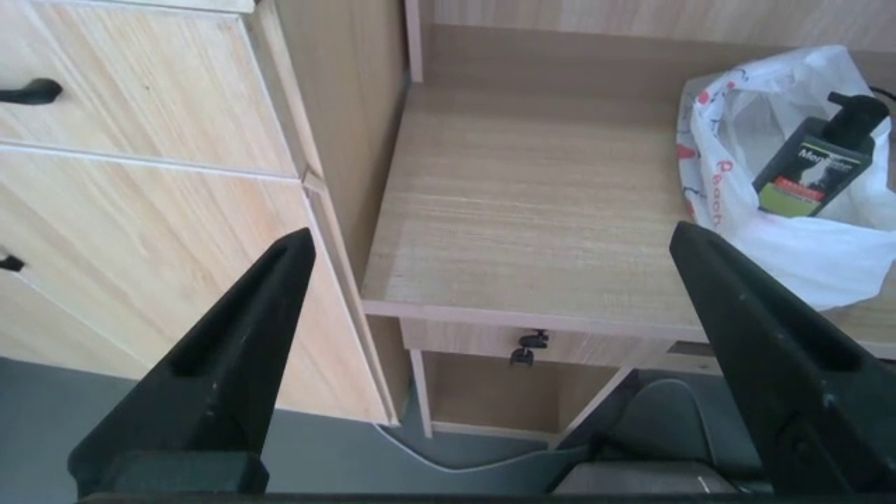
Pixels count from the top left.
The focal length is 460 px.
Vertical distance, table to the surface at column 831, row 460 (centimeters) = 30.0
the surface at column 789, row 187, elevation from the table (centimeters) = 4.3
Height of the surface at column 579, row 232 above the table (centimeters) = 0.0
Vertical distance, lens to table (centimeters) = 37.8
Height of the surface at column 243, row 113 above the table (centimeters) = 16.9
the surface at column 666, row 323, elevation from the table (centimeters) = 0.0
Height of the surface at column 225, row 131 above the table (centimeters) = 15.1
